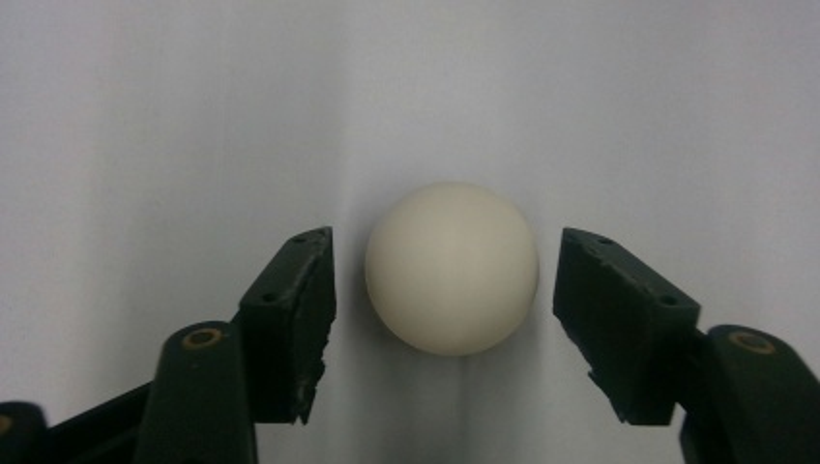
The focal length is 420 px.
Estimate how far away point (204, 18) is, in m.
0.139
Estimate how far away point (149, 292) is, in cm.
12.9
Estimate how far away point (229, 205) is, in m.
0.131
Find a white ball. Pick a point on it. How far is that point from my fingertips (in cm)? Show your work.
Where the fingertips would meet: at (445, 260), depth ≈ 11.4 cm
White ball: at (451, 261), depth ≈ 8.6 cm
Forward = object depth - fingertip depth = 8.6 - 11.4 = -2.8 cm
Right of the fingertips ≈ -0.1 cm
Down from the fingertips ≈ -0.1 cm
Total distance = √(forward² + right² + down²) = √((-2.8)² + (-0.1)² + (-0.1)²) = 2.8 cm
